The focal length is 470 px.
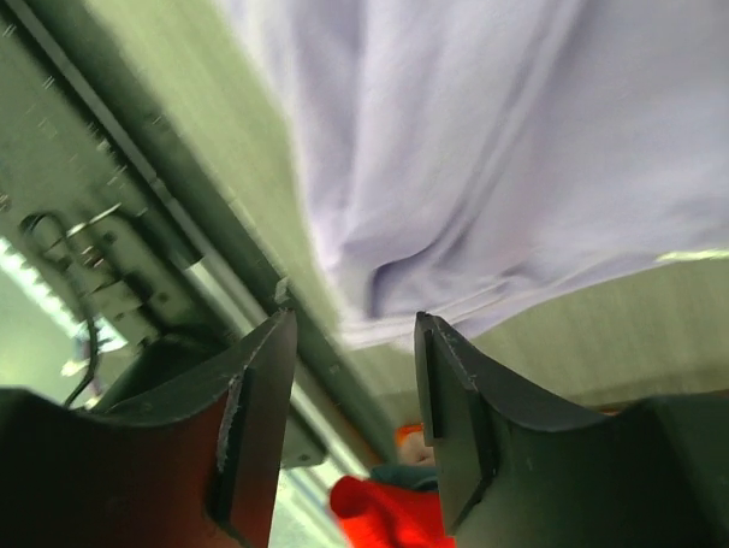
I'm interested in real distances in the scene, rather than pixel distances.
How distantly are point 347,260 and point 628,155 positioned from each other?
0.369 feet

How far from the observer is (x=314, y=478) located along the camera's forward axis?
328 millimetres

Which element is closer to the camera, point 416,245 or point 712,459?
point 712,459

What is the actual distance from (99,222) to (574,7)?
0.226 metres

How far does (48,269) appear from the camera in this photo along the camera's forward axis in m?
0.268

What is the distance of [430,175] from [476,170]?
0.018 m

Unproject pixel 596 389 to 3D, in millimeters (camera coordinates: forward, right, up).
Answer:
(227, 112, -56)

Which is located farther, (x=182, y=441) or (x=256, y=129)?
(x=256, y=129)

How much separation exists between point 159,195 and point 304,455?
0.189 m

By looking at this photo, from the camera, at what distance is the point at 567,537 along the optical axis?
0.052 m

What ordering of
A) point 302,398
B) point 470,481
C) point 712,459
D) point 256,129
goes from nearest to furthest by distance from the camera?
point 712,459 < point 470,481 < point 256,129 < point 302,398

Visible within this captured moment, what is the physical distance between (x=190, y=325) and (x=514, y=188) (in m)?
0.183

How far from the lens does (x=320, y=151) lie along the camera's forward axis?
177 millimetres

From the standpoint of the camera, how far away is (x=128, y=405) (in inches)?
2.99

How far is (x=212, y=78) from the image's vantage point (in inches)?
7.12

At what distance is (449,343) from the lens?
0.373 feet

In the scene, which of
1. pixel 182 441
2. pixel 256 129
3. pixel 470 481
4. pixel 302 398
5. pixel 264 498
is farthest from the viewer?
pixel 302 398

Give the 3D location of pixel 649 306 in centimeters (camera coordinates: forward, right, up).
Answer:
(19.3, 11.8, -1.3)

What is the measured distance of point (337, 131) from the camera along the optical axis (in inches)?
6.89

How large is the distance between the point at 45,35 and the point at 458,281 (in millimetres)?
204

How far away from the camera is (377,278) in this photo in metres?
0.201

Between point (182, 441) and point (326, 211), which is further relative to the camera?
point (326, 211)

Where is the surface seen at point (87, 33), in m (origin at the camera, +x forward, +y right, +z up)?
(0.196, -0.117, 0.102)
